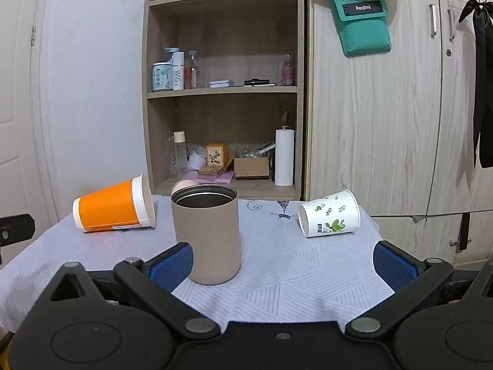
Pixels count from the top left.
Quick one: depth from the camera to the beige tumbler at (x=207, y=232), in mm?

about 282 mm

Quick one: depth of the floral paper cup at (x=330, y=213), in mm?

about 409 mm

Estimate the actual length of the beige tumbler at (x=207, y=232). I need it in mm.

about 122 mm

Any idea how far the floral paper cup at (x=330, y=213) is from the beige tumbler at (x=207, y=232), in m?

about 0.196 m

